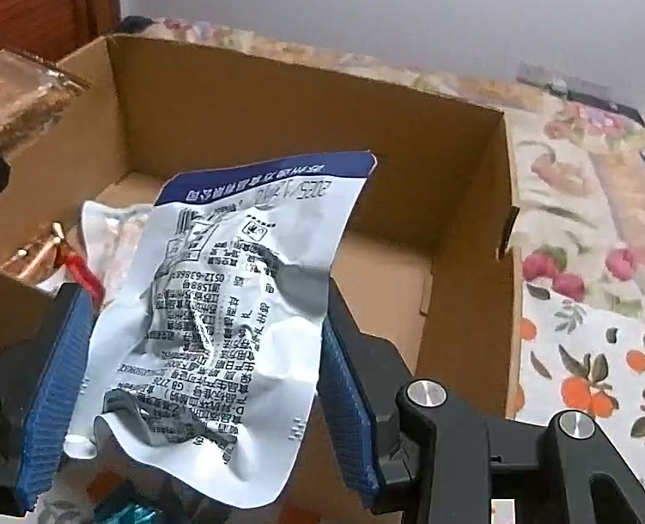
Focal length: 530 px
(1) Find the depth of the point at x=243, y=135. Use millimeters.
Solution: I'd estimate 384 mm.
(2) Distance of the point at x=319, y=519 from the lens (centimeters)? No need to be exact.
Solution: Depth: 25 cm.
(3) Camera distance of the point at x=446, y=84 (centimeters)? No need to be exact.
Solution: I'd say 128 cm.
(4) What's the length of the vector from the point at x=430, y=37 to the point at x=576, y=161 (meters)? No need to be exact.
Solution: It's about 1.08 m.
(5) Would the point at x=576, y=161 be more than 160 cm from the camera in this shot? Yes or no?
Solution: No
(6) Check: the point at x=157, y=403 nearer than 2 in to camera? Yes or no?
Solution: No
